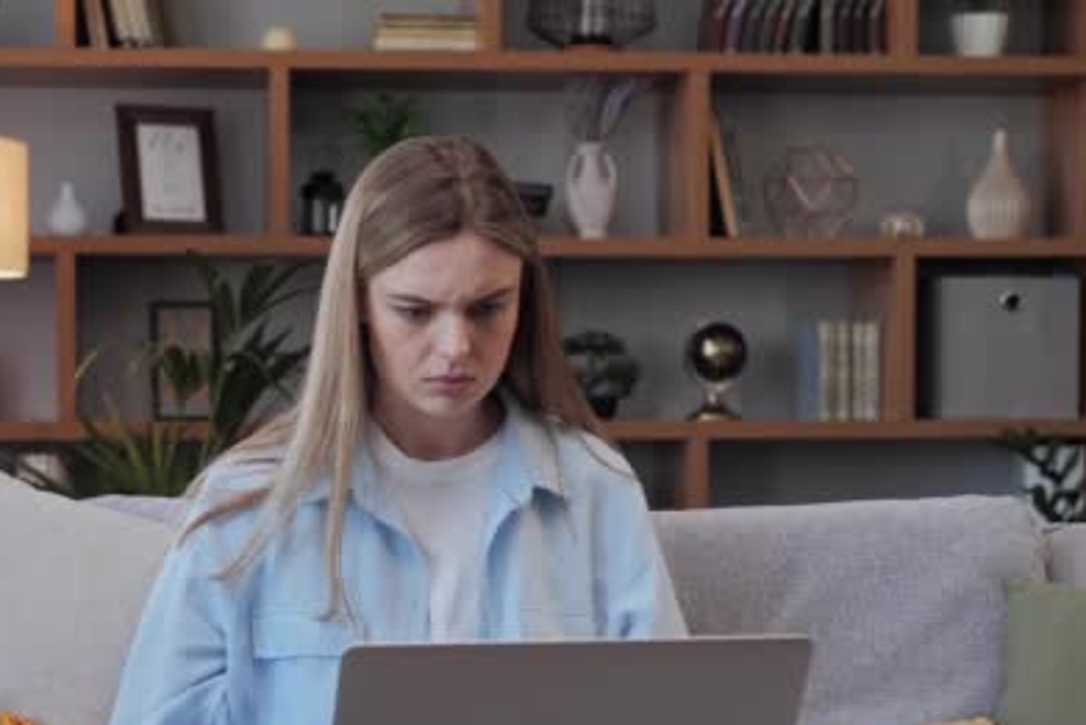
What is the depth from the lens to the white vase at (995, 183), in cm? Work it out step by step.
Opposite edges: (998, 127), (998, 240)
True size across the view ~ 22.8 cm
Size in pixels = 240 - 127 = 113 px
Focal length ~ 2250 px
Distance from the camera = focal length * true size / size in pixels = 2250 * 22.8 / 113 = 454.0 cm
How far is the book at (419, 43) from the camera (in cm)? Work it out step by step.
Opposite edges: (373, 44), (478, 44)
True size across the view ~ 20.6 cm
Size in pixels = 478 - 373 = 105 px
Distance from the camera = focal length * true size / size in pixels = 2250 * 20.6 / 105 = 441.4 cm
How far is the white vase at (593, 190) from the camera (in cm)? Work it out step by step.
Opposite edges: (594, 140), (585, 239)
True size across the view ~ 19.8 cm
Size in pixels = sqrt((594 - 585)**2 + (239 - 140)**2) = 99 px
Distance from the camera = focal length * true size / size in pixels = 2250 * 19.8 / 99 = 450.0 cm
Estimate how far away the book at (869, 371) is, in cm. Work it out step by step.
Opposite edges: (868, 320), (869, 420)
True size across the view ~ 20.2 cm
Size in pixels = sqrt((869 - 868)**2 + (420 - 320)**2) = 100 px
Distance from the camera = focal length * true size / size in pixels = 2250 * 20.2 / 100 = 454.5 cm
